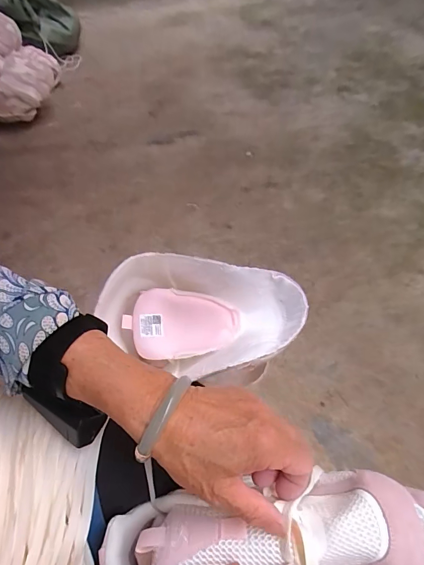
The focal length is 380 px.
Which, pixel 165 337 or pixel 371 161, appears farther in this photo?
pixel 371 161

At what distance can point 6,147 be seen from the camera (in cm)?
157.8

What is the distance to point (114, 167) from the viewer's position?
1.417 metres

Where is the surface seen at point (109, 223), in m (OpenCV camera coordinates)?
(-0.318, -0.166, 1.183)

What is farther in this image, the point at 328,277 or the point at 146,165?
the point at 146,165

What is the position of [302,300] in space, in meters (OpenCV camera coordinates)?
(0.094, 0.024, 0.405)

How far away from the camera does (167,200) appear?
4.204 ft

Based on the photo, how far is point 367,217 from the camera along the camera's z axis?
117.0 cm

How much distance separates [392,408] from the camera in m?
0.726

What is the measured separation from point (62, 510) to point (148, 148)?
1439 millimetres

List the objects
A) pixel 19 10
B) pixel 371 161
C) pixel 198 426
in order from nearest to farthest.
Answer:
1. pixel 198 426
2. pixel 371 161
3. pixel 19 10

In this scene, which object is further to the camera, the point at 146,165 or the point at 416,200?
the point at 146,165

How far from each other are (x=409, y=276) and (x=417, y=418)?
0.414 meters

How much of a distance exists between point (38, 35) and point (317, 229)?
1.915 meters

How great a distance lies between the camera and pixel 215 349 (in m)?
0.404

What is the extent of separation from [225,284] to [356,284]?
67.1 cm

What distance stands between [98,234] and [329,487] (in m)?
1.044

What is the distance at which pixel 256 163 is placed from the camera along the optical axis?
141.5cm

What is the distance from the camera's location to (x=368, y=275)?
3.310 feet

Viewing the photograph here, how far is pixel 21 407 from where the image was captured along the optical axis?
314mm

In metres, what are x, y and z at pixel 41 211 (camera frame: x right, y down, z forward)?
(-0.585, -0.226, 1.307)

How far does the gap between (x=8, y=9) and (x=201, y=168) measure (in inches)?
58.29

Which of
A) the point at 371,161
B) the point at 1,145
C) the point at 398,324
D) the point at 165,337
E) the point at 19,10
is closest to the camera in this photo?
the point at 165,337
